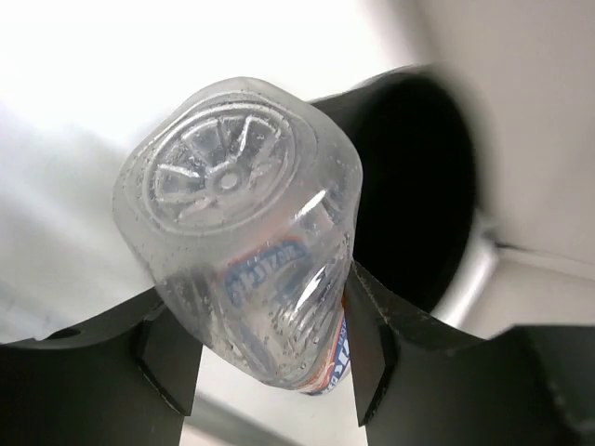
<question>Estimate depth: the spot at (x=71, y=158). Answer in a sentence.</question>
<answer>By my estimate, the spot at (x=71, y=158) is 15.5 inches from the camera.</answer>
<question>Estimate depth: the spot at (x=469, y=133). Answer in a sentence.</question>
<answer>By my estimate, the spot at (x=469, y=133) is 13.6 inches from the camera.</answer>
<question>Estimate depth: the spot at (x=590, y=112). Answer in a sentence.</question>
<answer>By my estimate, the spot at (x=590, y=112) is 22.5 inches from the camera.</answer>
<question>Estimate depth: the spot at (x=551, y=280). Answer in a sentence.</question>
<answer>By my estimate, the spot at (x=551, y=280) is 36.8 inches from the camera.</answer>
